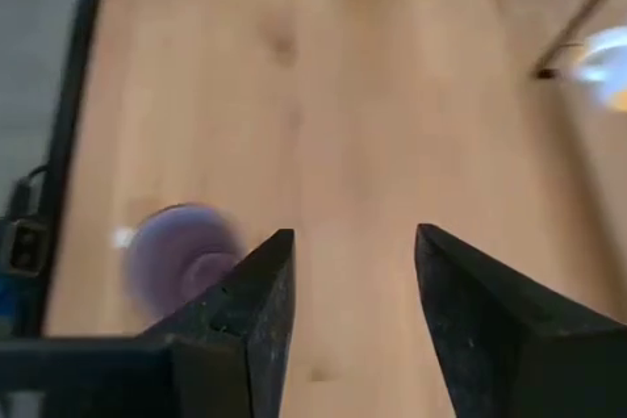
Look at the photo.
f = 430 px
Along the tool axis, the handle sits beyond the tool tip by 253 millimetres.
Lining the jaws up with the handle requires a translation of 228 millimetres to the right and 45 millimetres up.
